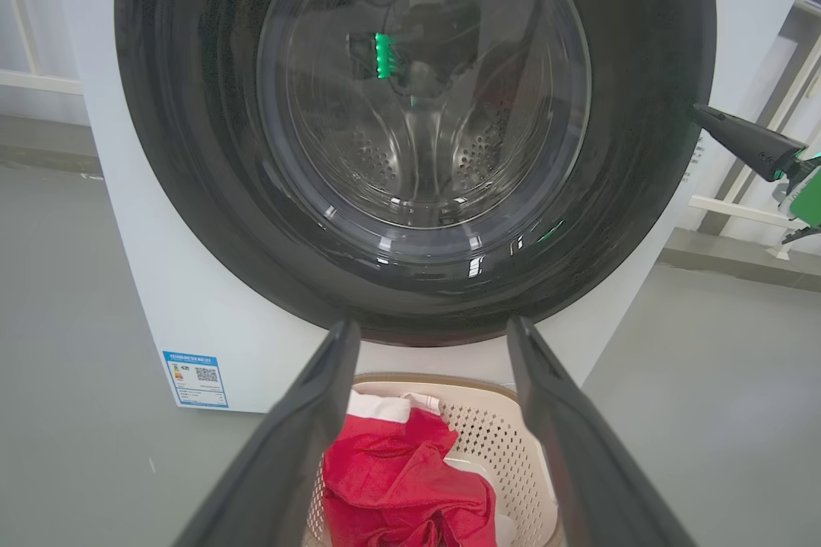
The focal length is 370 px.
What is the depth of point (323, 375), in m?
0.083
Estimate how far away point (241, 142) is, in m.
0.329
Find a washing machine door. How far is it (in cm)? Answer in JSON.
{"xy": [627, 191], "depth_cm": 35.7}
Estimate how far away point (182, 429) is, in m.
0.538
